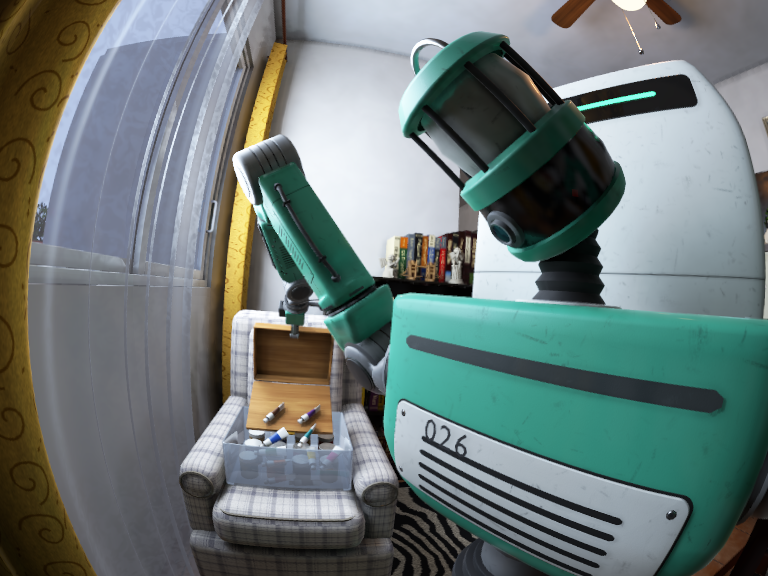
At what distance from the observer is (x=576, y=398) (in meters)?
0.18

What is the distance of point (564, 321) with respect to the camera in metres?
0.20

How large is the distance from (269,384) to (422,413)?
0.74 m

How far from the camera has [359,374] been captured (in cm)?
46.1

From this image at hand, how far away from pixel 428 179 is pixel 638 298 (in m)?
1.68

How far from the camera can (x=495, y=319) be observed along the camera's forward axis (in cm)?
24.5

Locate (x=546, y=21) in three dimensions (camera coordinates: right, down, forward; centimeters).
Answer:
(95.1, -155.9, 123.7)

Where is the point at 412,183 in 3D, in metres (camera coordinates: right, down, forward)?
(0.167, -0.614, 1.807)

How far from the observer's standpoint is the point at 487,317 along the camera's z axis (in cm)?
25.1

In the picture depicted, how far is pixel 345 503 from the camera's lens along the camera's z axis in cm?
63.9

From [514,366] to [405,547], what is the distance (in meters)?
1.19

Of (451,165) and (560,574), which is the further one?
(451,165)

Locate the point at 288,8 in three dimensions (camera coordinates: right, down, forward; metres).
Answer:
(-0.571, -1.670, 1.336)

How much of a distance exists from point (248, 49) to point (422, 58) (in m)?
1.21

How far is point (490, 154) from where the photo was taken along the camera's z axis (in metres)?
0.22

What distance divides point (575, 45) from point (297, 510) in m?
2.60

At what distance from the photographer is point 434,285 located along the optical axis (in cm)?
172.6

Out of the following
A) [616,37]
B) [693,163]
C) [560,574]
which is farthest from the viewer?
[616,37]

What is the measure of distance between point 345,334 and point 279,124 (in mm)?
1651

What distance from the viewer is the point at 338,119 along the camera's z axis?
1.71 meters

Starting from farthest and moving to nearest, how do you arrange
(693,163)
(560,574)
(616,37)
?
(616,37), (693,163), (560,574)

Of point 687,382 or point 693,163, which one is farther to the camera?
point 693,163
